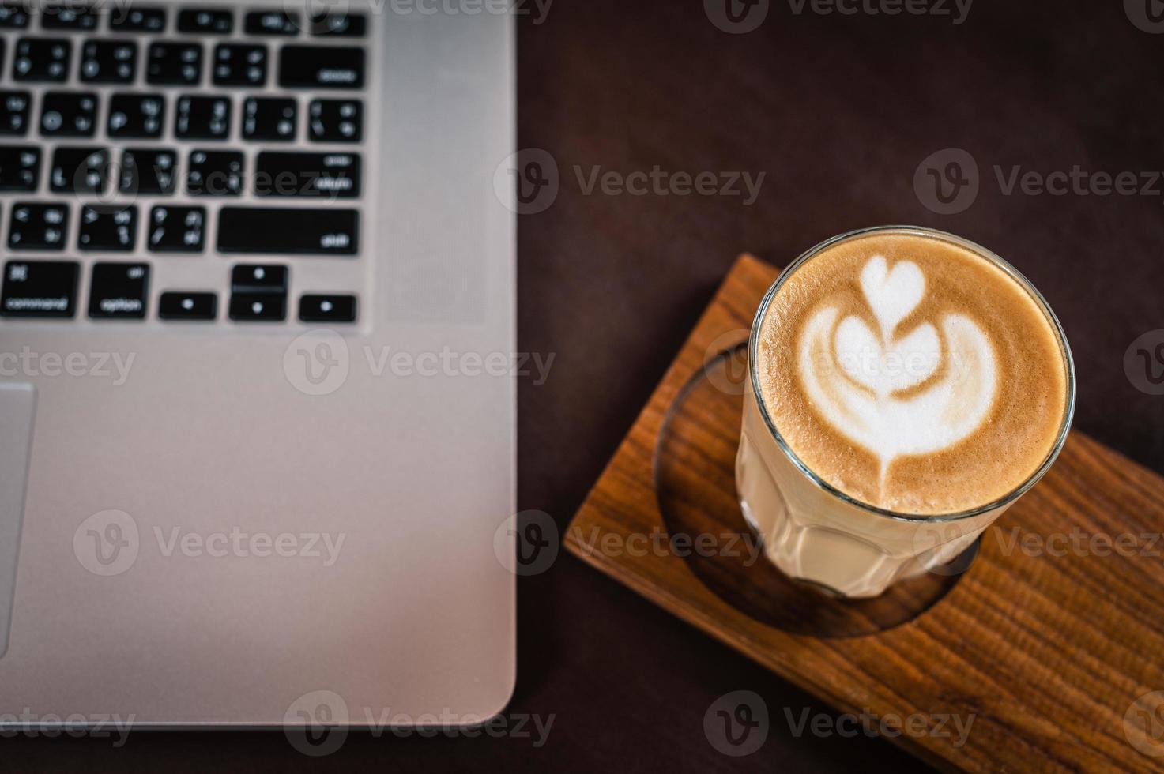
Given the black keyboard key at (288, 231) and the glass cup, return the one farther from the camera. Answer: black keyboard key
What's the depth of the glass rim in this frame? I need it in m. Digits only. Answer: 0.340
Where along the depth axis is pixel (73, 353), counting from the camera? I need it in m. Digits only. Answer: 0.387
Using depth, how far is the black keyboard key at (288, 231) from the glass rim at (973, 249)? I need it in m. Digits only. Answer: 0.193
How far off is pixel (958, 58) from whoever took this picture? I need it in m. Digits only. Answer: 0.457
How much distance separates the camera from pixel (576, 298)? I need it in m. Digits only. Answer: 0.424
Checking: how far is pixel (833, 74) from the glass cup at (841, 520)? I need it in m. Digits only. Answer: 0.183
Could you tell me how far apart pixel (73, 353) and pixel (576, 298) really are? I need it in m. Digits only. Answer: 0.150
